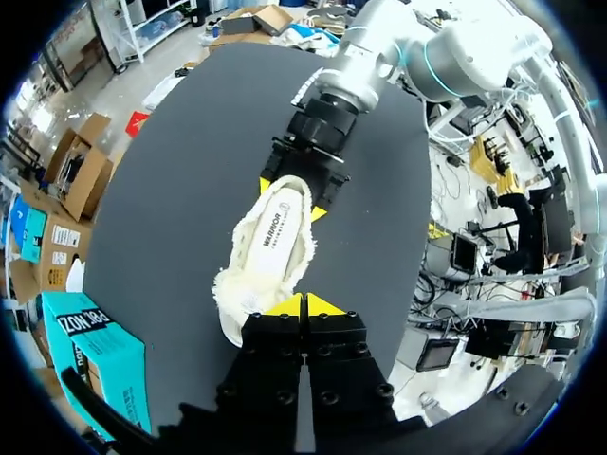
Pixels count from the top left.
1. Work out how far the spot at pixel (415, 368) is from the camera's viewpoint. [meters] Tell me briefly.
Relative to the camera, the spot at pixel (415, 368) sits at a depth of 0.704 m.
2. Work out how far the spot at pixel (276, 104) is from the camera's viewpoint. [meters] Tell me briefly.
Relative to the camera, the spot at pixel (276, 104) sits at a depth of 0.374 m.
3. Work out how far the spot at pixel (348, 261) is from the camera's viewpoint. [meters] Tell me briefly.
Relative to the camera, the spot at pixel (348, 261) sits at a depth of 0.325 m.
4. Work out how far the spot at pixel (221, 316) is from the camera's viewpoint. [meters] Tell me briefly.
Relative to the camera, the spot at pixel (221, 316) sits at a depth of 0.243 m.
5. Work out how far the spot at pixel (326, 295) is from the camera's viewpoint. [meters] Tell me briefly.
Relative to the camera, the spot at pixel (326, 295) sits at a depth of 0.307 m.
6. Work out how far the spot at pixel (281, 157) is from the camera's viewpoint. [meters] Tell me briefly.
Relative to the camera, the spot at pixel (281, 157) sits at a depth of 0.304 m.
